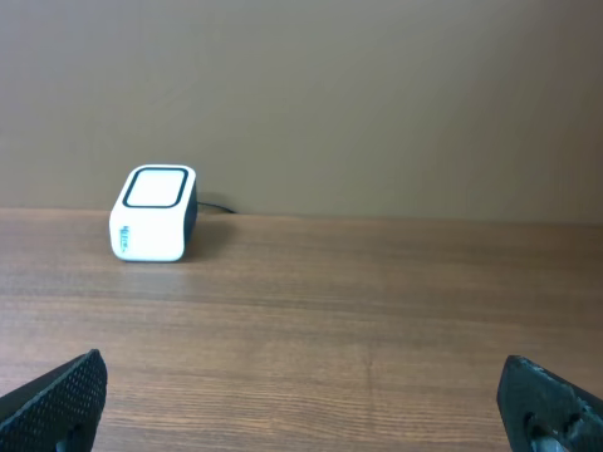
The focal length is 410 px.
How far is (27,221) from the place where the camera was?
0.597 metres

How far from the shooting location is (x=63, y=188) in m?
0.637

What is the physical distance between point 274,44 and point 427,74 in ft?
0.703

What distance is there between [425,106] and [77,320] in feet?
1.670

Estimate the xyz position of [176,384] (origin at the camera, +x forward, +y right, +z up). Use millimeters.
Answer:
(330, -101, -129)

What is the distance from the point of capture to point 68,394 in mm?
80

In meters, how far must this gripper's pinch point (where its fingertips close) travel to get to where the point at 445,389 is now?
0.282

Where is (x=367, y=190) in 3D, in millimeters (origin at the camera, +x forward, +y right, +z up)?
(632, 102, 56)

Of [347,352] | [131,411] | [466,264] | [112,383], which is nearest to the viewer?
[131,411]

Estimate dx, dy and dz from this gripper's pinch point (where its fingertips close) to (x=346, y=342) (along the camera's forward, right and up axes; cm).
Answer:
(28.7, 4.2, -7.4)

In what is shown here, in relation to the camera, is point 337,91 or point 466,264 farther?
point 337,91

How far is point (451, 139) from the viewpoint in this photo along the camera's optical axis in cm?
59.7

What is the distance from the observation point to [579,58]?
0.548 m

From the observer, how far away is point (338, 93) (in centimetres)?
57.3

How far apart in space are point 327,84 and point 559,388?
1.784 feet

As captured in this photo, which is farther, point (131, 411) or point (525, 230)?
point (525, 230)

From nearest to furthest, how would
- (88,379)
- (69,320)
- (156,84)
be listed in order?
(88,379)
(69,320)
(156,84)

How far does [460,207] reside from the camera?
0.641 metres

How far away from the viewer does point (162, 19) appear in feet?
1.758

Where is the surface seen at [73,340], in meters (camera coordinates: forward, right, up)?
(0.373, -0.209, -0.105)

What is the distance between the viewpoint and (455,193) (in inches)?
24.90

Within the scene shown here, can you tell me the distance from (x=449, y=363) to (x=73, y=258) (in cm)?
44.8

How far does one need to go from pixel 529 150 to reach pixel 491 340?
0.347 m

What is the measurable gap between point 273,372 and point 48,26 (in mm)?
539

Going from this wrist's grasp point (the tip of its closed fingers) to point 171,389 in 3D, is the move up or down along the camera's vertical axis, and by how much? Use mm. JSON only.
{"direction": "down", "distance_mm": 96}

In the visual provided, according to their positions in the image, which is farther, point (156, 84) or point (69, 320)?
point (156, 84)

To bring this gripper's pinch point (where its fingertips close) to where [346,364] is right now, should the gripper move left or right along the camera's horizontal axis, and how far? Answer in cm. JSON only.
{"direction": "right", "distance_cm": 3.9}
